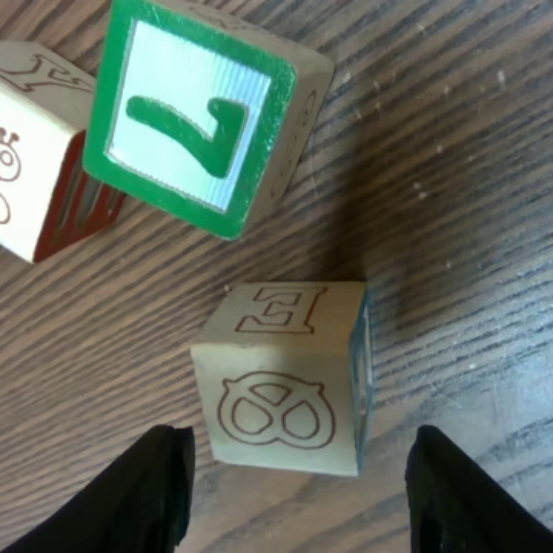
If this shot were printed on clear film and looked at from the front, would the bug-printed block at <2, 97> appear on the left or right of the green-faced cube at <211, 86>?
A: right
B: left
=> B
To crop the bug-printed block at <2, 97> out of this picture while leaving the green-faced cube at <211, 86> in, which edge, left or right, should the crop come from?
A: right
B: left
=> B
